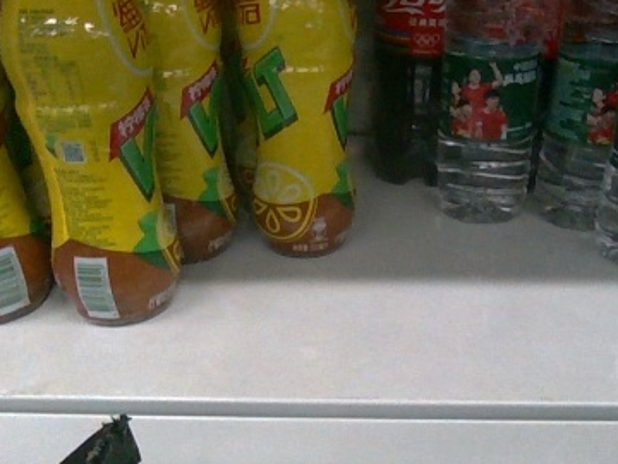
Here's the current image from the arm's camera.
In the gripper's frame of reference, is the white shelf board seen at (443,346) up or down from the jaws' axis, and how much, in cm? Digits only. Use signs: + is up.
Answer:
-13.8
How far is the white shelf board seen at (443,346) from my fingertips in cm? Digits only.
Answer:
26.6
